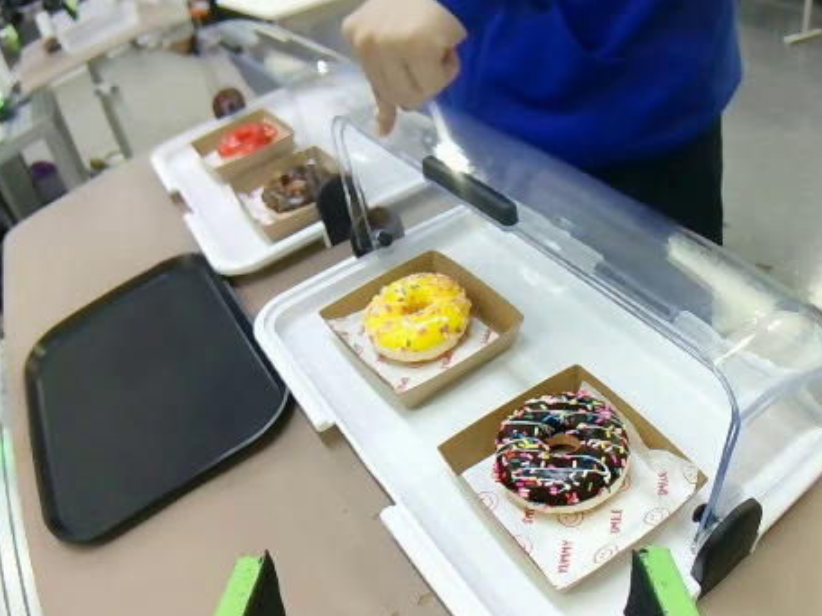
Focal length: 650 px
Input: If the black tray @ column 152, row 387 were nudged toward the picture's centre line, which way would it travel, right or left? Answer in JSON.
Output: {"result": "right"}
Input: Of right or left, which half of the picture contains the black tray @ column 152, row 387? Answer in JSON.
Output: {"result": "left"}
